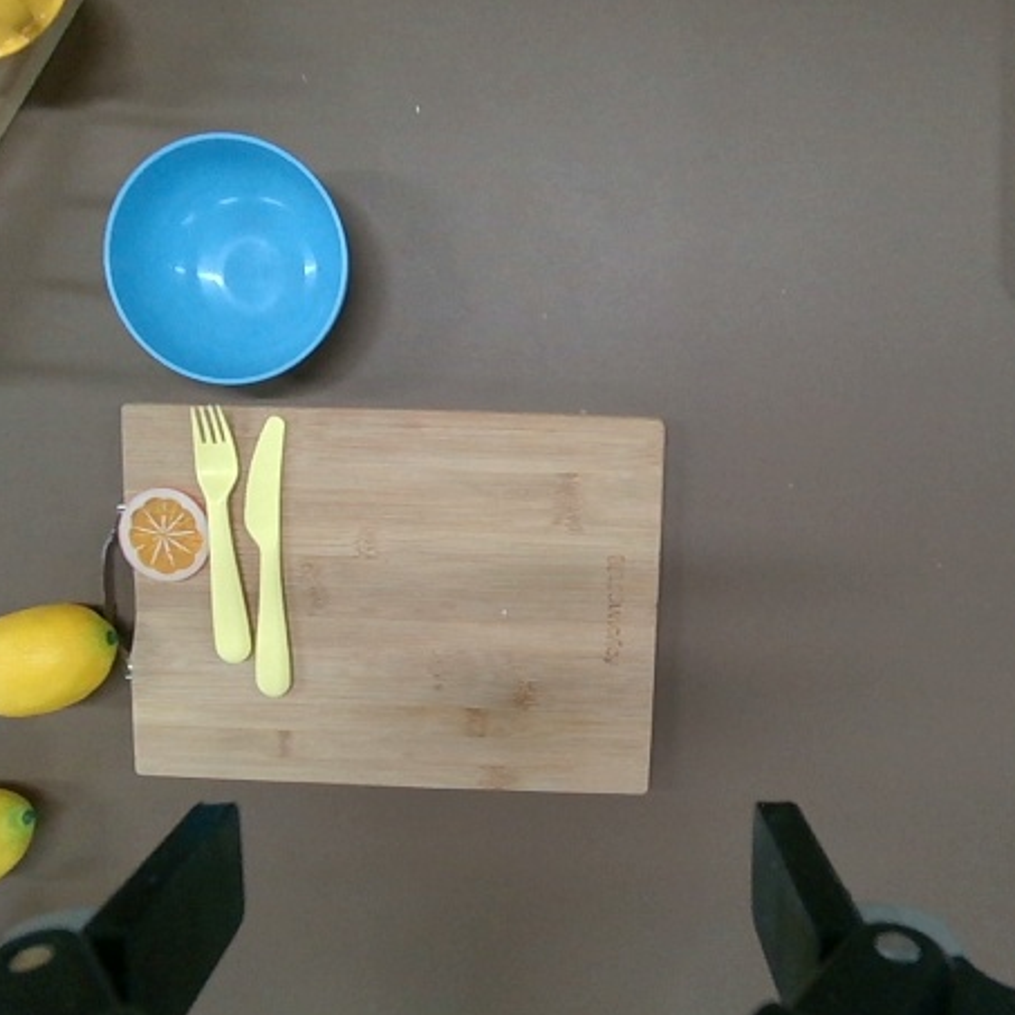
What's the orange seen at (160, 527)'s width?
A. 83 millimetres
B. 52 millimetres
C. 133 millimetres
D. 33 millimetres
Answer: B
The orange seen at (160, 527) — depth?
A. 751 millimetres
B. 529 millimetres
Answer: B
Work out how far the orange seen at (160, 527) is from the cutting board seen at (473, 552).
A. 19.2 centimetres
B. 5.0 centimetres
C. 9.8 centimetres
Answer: A
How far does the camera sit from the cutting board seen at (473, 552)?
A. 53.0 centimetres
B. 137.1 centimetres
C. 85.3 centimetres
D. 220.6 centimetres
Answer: A
